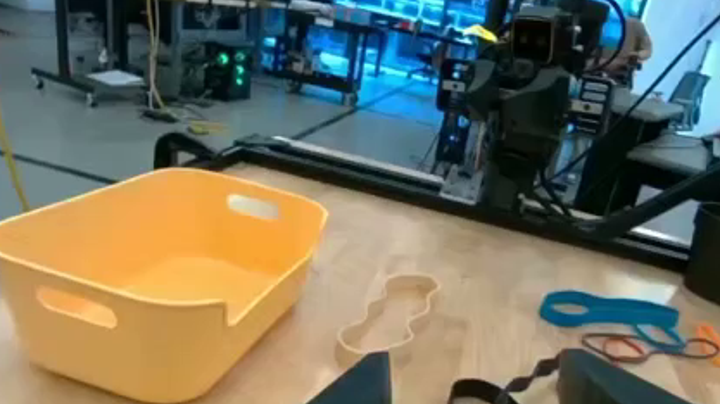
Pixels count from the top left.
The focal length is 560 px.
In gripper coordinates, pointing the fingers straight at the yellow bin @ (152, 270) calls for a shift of 9 inches to the left and 4 inches down.
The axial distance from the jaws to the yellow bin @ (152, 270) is 12 inches.
